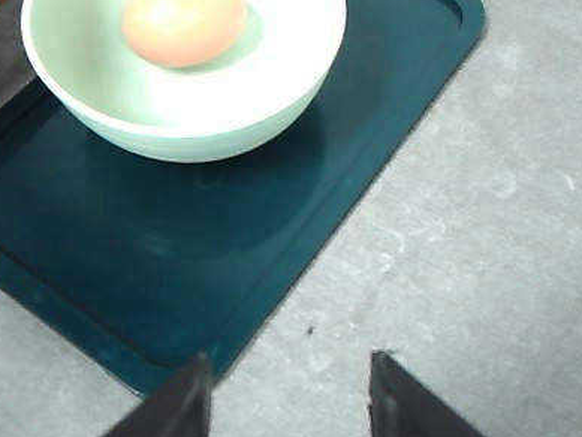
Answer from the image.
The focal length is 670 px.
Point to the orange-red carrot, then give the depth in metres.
No orange-red carrot visible

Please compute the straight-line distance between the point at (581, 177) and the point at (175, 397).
0.273 m

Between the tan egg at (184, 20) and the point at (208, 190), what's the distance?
0.078 m

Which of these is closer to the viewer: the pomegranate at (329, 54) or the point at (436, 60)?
Not visible

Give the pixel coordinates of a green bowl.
(277, 23)

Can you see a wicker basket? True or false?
False

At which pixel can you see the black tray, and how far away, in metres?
(174, 246), 0.298 m

